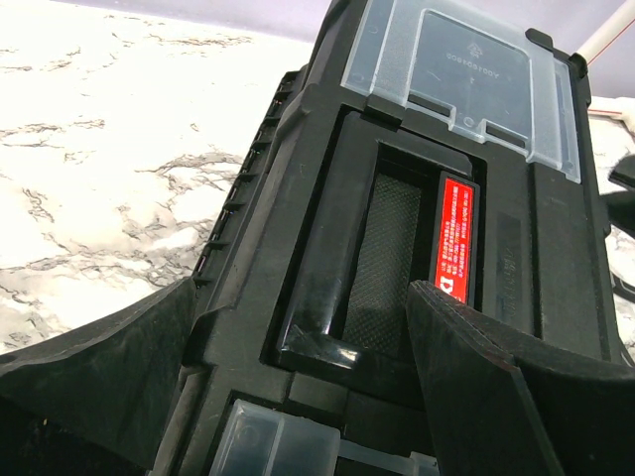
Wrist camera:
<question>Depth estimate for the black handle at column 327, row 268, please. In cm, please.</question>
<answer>Roughly 15.3 cm</answer>
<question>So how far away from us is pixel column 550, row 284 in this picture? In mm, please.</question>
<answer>Roughly 176 mm</answer>
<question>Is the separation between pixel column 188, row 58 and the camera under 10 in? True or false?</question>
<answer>False</answer>
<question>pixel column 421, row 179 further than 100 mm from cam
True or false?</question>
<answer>True</answer>
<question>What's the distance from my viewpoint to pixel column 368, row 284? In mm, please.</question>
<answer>Roughly 167 mm</answer>
